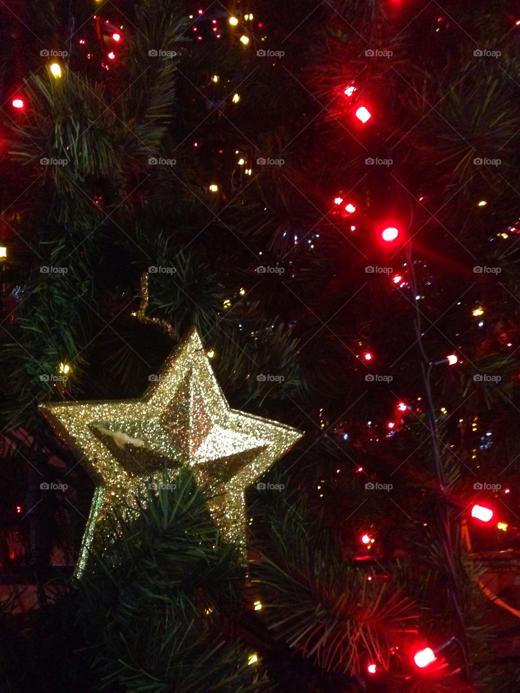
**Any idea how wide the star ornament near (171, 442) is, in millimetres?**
Probably around 133 mm.

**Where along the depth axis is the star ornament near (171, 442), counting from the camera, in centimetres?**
Somewhere near 43.1 cm.

